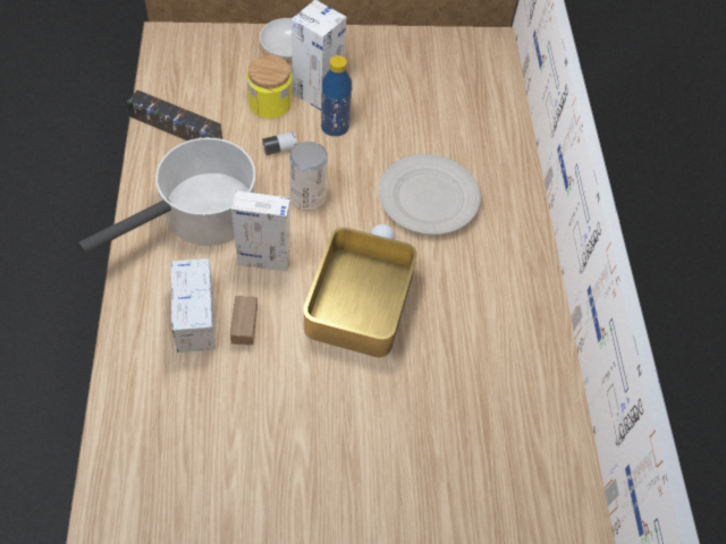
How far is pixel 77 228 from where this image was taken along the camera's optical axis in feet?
7.399

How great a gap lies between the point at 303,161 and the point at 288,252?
0.157 m

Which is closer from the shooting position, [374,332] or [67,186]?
[374,332]

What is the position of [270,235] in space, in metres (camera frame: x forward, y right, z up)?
(1.396, -0.151, 0.060)

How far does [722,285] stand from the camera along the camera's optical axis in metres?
2.285

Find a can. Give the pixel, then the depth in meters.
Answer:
(307, 176), 1.469 meters

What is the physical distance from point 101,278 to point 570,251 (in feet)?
4.068

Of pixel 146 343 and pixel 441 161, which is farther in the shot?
pixel 441 161

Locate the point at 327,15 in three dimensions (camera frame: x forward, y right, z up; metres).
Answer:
(1.566, -0.065, 0.469)

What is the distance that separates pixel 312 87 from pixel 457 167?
1.054 ft

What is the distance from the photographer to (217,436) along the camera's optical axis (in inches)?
51.54

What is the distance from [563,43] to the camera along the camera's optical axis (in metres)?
1.514

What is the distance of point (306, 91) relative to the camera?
1677 millimetres

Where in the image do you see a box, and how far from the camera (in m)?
[192, 305], 1.347 m

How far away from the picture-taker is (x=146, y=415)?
132.1 centimetres

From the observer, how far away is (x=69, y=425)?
1954 mm

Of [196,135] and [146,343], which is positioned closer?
[146,343]

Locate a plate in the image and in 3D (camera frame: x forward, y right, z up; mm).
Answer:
(429,194), at (1590, 122, 144)

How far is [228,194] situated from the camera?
156.1 cm

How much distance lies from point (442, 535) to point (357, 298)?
1.363 ft

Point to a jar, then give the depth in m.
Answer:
(269, 86), 1.601 m
